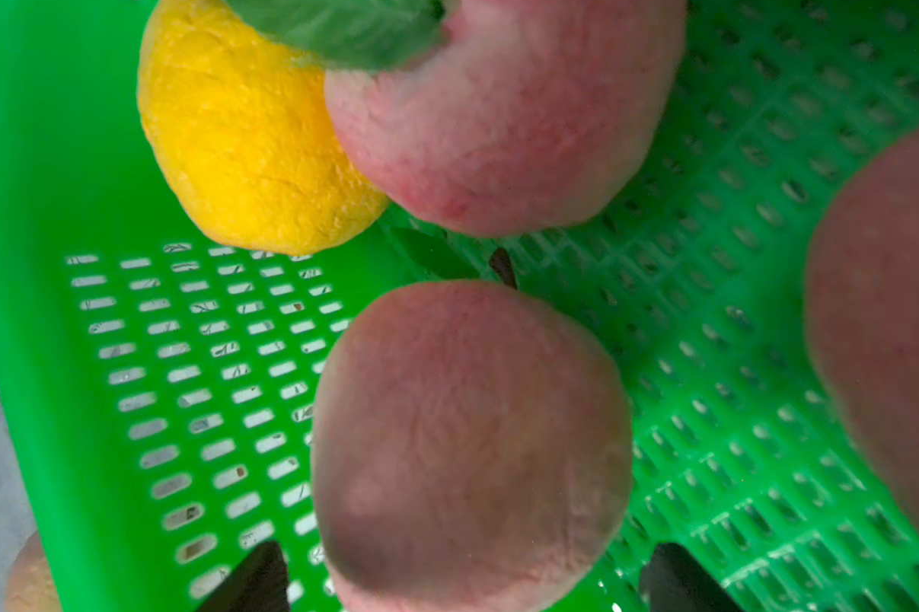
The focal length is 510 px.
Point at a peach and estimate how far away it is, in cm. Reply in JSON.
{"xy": [473, 422], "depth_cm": 8.5}
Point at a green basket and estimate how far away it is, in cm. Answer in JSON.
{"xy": [157, 339], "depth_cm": 13.1}
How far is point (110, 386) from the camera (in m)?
0.120
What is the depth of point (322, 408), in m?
0.097
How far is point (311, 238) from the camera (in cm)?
13.3
